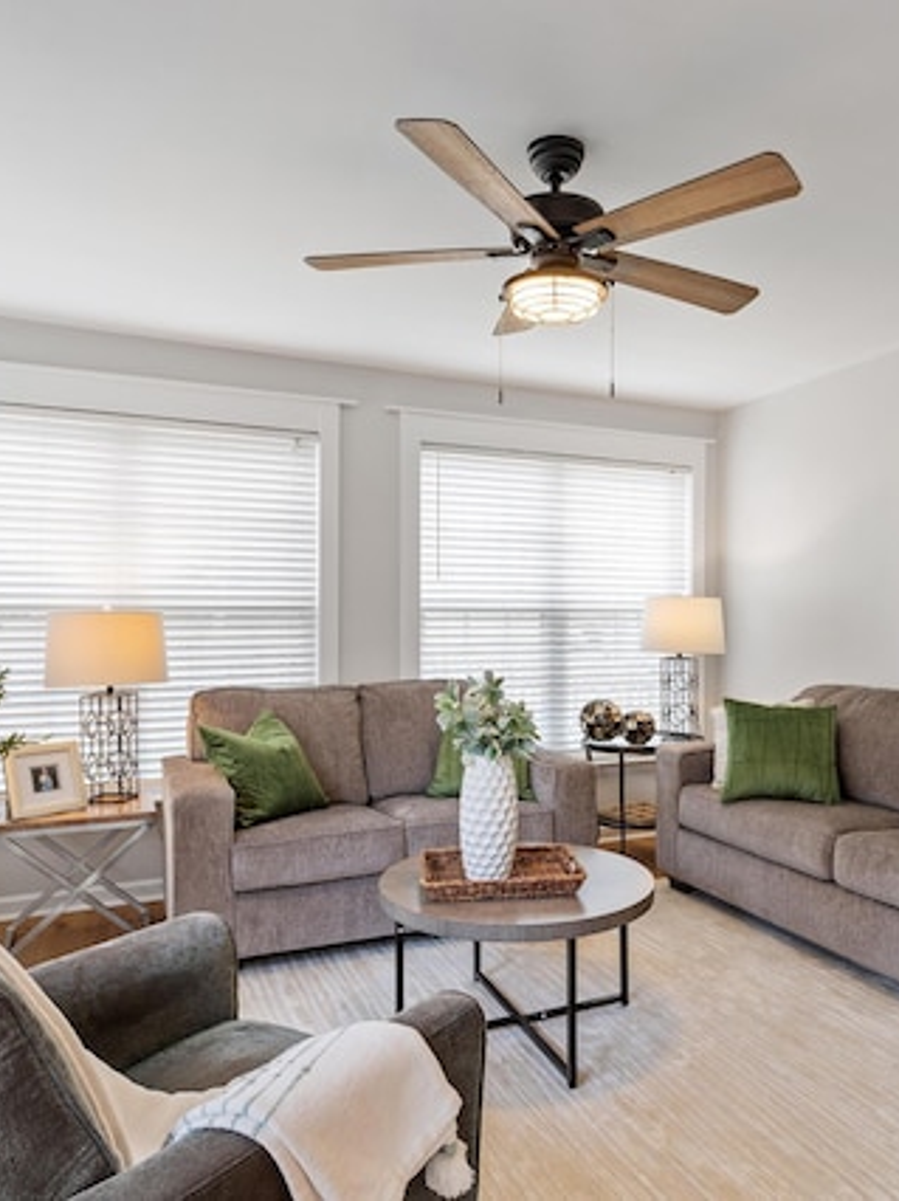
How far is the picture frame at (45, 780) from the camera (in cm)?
337.7
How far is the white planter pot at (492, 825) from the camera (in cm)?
263.3
